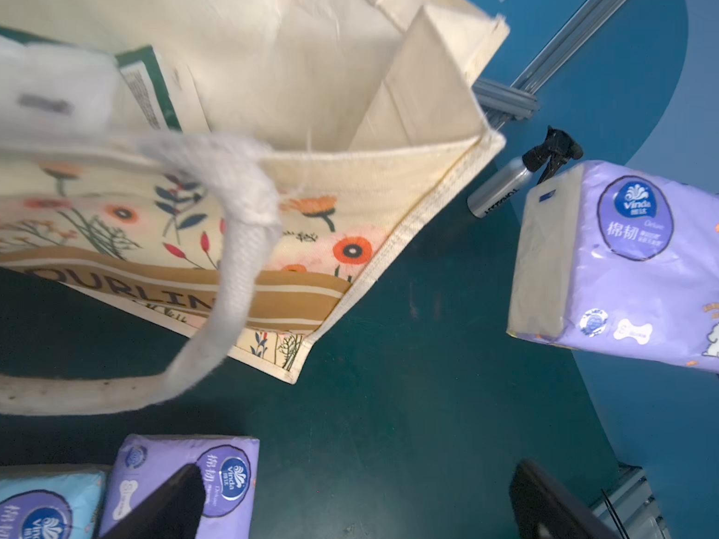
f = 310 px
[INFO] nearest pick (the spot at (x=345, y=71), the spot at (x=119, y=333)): The spot at (x=345, y=71).
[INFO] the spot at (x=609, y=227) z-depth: 18 centimetres.
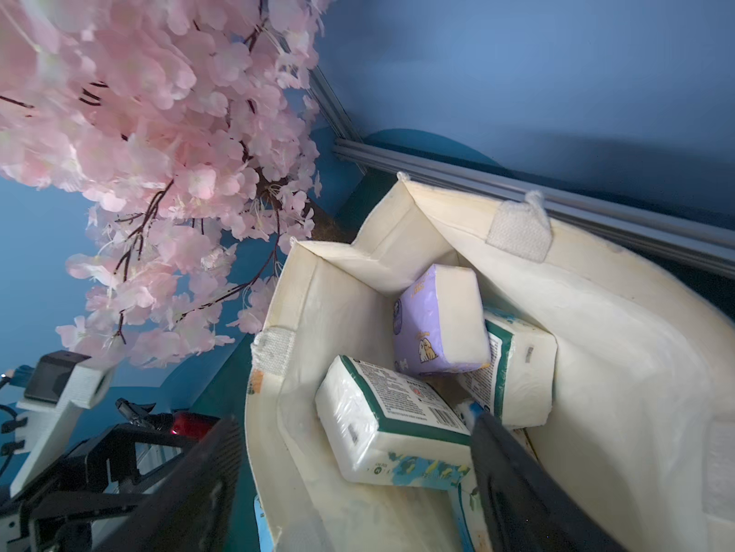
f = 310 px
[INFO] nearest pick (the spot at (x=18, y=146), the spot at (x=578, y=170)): The spot at (x=18, y=146).
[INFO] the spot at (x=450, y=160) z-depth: 57 centimetres.
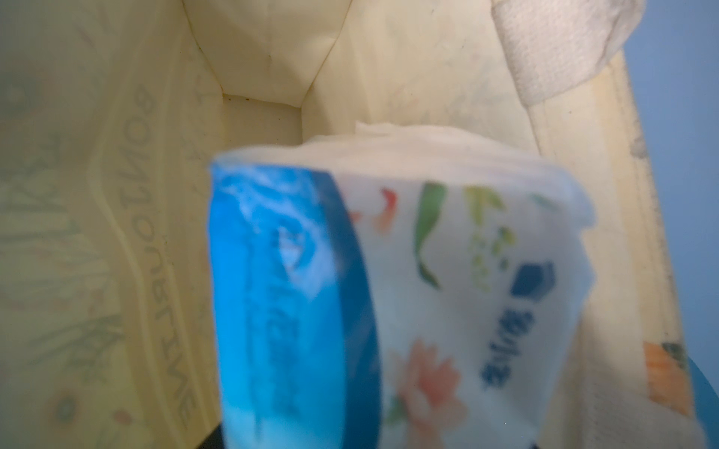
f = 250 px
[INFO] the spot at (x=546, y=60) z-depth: 8 centimetres.
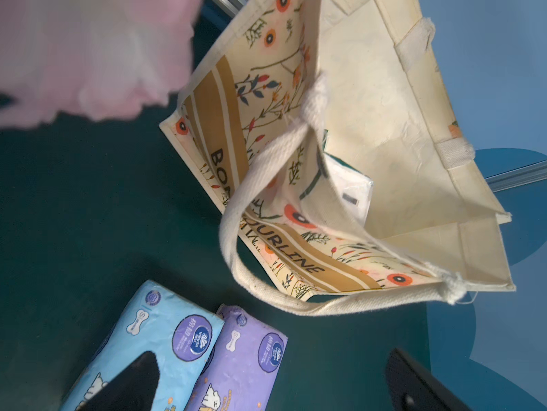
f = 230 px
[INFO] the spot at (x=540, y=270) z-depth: 54 centimetres.
